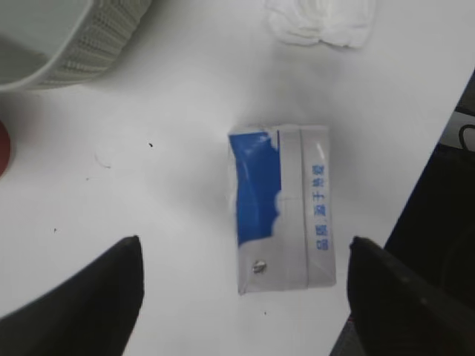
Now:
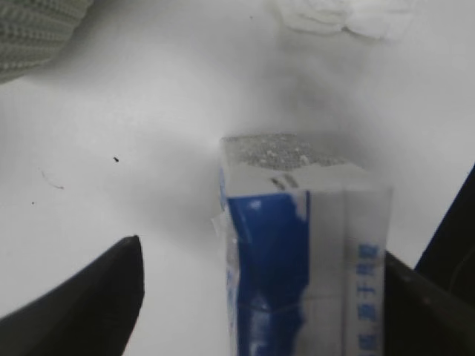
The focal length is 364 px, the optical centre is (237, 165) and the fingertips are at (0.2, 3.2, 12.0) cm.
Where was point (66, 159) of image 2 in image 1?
[113, 145]
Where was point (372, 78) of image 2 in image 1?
[344, 78]
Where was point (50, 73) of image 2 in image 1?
[104, 80]
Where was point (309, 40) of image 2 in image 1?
[296, 50]
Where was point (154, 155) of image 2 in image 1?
[179, 142]
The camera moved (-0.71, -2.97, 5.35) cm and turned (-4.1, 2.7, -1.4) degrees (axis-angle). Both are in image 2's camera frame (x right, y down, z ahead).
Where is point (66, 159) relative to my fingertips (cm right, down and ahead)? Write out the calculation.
Same point in image 1: (113, 145)
Lens distortion: small
With the camera's turn undone = (113, 145) rotated by (4.1, -2.7, 1.4) degrees = (93, 115)
Parallax in y = 115 - 159 = -44 px
Pixels from centre = 115 - 165 = -50 px
Depth = (focal length * move down - pixels from centre * move ahead) / parallax = (364 * (-2.97) - (-50) * 5.35) / (-44) = (-1081.08 - (-267.5)) / (-44) = -813.58 / (-44) = 18.5 cm
Right of the camera = (x - centre x) * depth / focal length = (66 - 237) * 18.5 / 364 = -8.7 cm
Down from the camera = (y - centre y) * depth / focal length = (159 - 165) * 18.5 / 364 = -0.3 cm
From the fingertips = (right, down, depth) - fingertips = (-8.7, -0.3, 18.5) - (0.2, 3.2, 12.0) = (-8.9, -3.5, 6.5) cm
Would closing now pinch that exact spot? no
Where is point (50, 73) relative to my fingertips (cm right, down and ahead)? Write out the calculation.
Same point in image 1: (104, 80)
Lens distortion: small
With the camera's turn undone = (104, 80) rotated by (4.1, -2.7, 1.4) degrees = (84, 47)
Parallax in x = 84 - 50 = 34 px
Pixels from centre = 84 - 237 = -153 px
Depth = (focal length * move right - pixels from centre * move ahead) / parallax = (364 * (-0.71) - (-153) * 5.35) / 34 = (-258.44 - (-818.55)) / 34 = 560.11 / 34 = 16.5 cm
Right of the camera = (x - centre x) * depth / focal length = (50 - 237) * 16.5 / 364 = -8.5 cm
Down from the camera = (y - centre y) * depth / focal length = (73 - 165) * 16.5 / 364 = -4.2 cm
From the fingertips = (right, down, depth) - fingertips = (-8.5, -4.2, 16.5) - (0.2, 3.2, 12.0) = (-8.7, -7.4, 4.5) cm
Would closing now pinch that exact spot? no
